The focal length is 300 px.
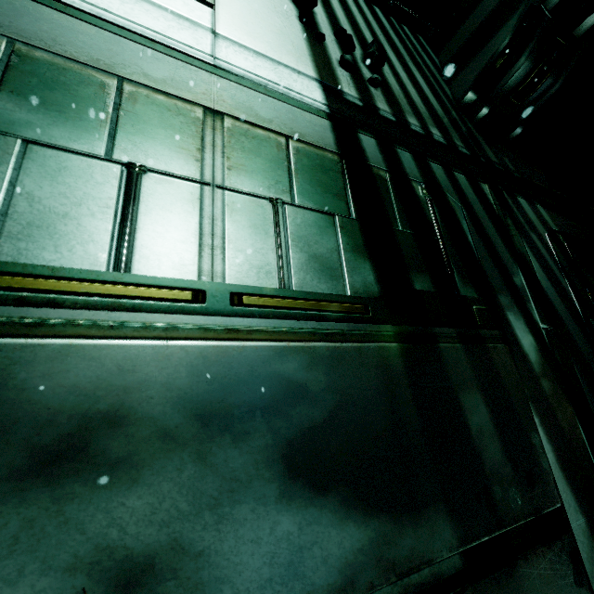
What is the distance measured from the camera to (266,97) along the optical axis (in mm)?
1233

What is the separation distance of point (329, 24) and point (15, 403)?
88.0 inches

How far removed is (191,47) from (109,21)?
0.27 metres

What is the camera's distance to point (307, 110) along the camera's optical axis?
4.36ft

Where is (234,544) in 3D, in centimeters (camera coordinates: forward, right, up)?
(64, -13, -53)

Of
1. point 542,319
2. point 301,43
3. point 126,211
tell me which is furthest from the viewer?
point 542,319

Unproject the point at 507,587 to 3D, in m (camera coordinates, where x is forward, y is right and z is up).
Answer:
(0.90, 0.64, -0.88)

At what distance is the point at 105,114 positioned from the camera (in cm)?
88

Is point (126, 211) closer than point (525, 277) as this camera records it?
Yes

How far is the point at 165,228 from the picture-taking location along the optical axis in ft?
2.74

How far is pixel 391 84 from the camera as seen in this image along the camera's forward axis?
180 cm

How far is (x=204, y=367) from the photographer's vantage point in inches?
29.1

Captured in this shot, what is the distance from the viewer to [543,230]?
2.05 m

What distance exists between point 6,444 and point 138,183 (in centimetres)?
67

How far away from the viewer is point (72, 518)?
55cm

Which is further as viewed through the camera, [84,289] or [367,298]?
[367,298]

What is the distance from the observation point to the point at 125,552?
56cm

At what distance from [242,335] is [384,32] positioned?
94.9 inches

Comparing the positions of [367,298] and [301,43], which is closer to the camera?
[367,298]

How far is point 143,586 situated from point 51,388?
41 centimetres

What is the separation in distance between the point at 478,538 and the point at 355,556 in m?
0.47

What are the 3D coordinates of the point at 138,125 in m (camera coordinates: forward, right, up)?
(0.91, -0.49, 0.53)

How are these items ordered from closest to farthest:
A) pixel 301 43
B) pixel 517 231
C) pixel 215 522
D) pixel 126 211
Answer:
pixel 215 522 < pixel 126 211 < pixel 301 43 < pixel 517 231
